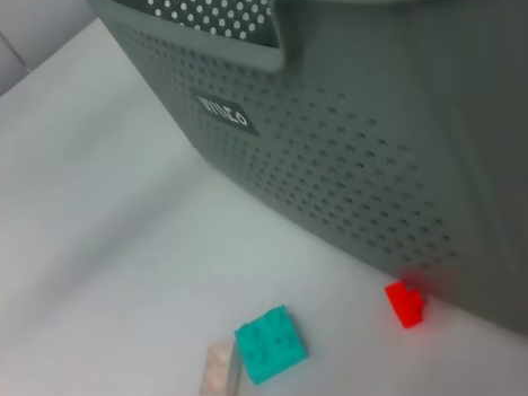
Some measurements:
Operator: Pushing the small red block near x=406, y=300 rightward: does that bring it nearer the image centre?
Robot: no
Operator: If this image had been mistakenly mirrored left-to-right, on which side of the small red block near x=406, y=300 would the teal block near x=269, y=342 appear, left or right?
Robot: right
